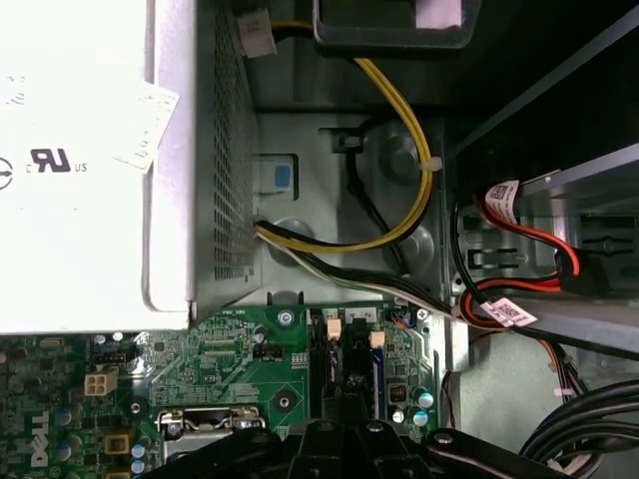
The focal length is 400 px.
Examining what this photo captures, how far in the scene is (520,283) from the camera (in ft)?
0.54

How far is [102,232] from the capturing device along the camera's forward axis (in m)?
0.07

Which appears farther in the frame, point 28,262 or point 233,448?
point 233,448

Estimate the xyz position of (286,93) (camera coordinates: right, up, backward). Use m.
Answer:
(-0.016, 0.077, -0.200)

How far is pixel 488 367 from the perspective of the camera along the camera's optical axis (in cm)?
23.1

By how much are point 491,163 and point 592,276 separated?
0.201 ft

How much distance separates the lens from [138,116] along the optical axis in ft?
0.22

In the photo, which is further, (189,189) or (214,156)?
(214,156)

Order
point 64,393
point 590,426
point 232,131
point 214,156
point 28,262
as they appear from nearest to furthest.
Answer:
1. point 28,262
2. point 214,156
3. point 232,131
4. point 590,426
5. point 64,393

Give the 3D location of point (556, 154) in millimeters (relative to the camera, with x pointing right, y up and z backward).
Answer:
(86, 33, -141)

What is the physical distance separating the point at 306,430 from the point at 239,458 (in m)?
0.02

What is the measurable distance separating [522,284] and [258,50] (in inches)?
5.50

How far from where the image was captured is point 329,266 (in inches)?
8.06

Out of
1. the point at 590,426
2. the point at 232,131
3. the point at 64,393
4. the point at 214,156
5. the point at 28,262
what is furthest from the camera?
the point at 64,393

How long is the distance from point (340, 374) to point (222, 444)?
0.369 ft

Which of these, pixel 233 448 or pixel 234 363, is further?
pixel 234 363

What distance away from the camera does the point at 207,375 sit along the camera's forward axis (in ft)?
0.67

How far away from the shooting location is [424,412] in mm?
204

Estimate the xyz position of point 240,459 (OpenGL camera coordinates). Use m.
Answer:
(-0.018, -0.049, -0.090)

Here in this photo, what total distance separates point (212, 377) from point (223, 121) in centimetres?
14.7

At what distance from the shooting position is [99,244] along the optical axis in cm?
6.6

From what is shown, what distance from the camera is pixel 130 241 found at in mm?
66

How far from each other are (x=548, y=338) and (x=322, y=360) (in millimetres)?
104
